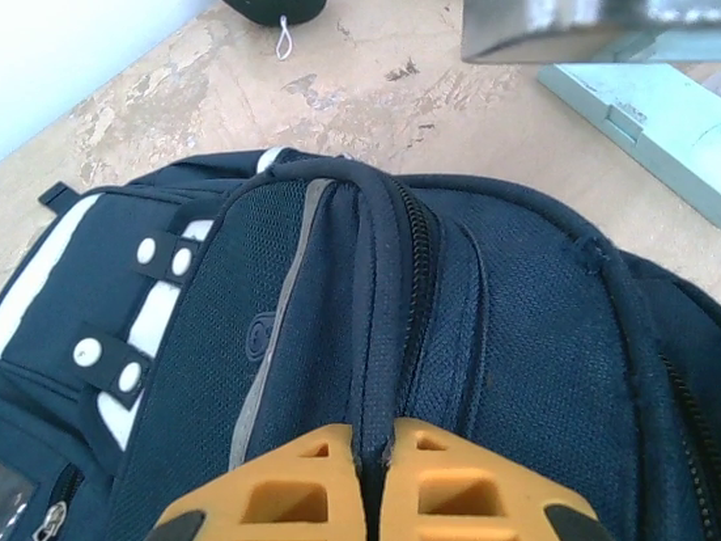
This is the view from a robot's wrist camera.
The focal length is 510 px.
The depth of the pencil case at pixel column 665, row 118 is 34.6cm.
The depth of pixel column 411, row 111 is 43.0cm.
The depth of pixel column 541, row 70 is 40.8cm.
